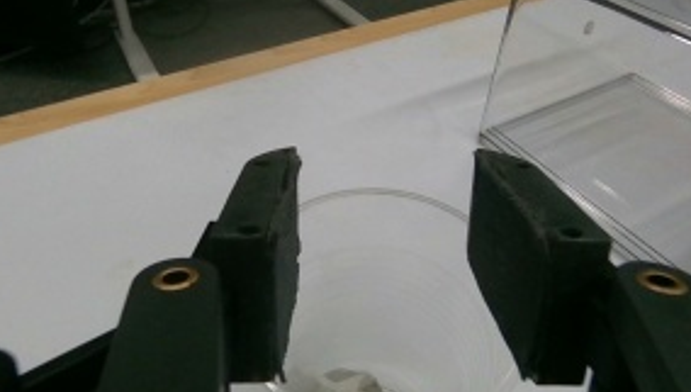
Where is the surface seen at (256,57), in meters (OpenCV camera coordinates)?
(-0.072, -0.113, 0.421)

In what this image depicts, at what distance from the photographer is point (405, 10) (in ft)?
6.327

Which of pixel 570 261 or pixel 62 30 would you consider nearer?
pixel 570 261

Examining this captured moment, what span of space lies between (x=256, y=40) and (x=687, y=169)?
1.638 meters

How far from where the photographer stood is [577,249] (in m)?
0.072

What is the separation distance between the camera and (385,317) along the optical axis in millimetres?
174

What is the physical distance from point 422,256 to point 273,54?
1.006 feet

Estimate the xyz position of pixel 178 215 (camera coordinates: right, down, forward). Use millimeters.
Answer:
(-86, 10, 273)

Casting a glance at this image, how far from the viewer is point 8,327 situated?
0.729 feet

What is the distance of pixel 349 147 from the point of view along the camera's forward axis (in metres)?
0.316

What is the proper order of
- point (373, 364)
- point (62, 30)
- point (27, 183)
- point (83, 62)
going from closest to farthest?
point (373, 364), point (27, 183), point (62, 30), point (83, 62)

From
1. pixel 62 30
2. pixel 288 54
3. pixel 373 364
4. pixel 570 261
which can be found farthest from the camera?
pixel 62 30

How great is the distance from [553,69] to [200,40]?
1.620 metres

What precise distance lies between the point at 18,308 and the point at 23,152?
0.374 feet

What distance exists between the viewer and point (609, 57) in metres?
0.230

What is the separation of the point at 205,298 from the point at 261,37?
177.8cm

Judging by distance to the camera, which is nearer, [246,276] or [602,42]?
[246,276]

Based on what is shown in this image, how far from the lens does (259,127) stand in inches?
12.87

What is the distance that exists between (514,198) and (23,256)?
24.6 centimetres

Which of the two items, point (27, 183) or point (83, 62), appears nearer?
point (27, 183)

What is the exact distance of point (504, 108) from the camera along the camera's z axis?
0.299 metres

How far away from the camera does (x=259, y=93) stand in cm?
35.3

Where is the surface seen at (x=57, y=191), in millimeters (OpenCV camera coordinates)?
(-156, -3, 281)
